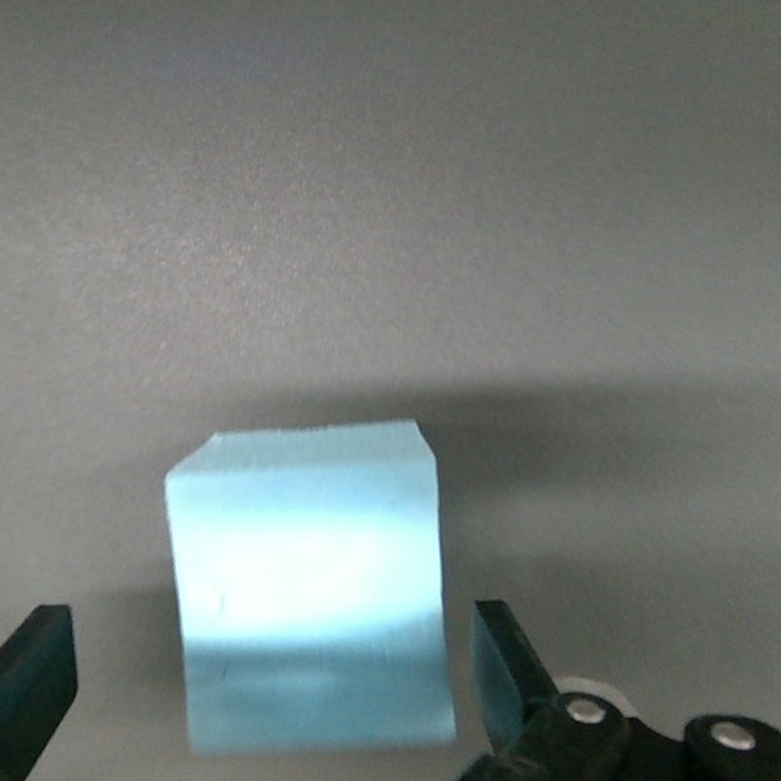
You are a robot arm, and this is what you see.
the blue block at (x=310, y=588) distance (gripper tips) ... 38 mm
